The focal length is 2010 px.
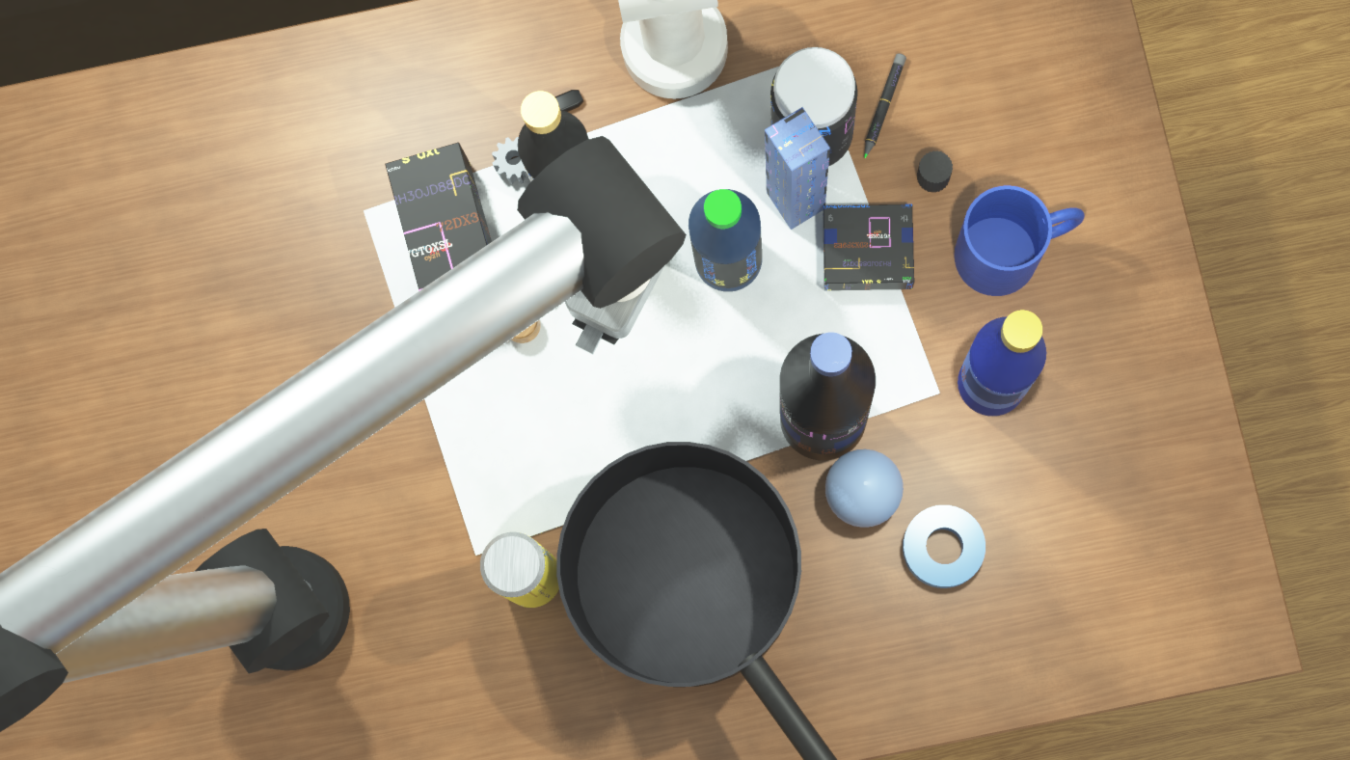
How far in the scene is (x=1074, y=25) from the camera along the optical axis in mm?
1818

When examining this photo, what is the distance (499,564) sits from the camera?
1623mm

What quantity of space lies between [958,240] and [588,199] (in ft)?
1.651

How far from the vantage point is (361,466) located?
1781 millimetres

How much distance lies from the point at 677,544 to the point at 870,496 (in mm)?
179

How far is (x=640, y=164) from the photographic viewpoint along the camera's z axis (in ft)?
5.953

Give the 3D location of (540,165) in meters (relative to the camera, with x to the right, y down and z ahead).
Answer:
(-0.111, -0.177, 1.660)

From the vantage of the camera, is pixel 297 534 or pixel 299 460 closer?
pixel 299 460

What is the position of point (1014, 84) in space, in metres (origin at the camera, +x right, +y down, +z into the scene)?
(0.307, -0.267, 1.811)

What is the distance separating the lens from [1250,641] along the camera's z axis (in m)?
1.712

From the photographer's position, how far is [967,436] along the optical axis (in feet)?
5.763

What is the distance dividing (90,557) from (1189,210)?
168.5 centimetres

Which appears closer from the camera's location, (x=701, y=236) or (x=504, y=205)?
(x=701, y=236)

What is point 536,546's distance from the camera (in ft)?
5.337

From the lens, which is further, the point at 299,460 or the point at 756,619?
the point at 756,619

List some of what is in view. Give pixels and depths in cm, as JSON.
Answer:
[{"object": "mug", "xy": [1007, 238], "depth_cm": 178.2}, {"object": "can", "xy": [520, 569], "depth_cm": 162.2}]

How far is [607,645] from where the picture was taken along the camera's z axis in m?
1.735

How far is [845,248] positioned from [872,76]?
173mm
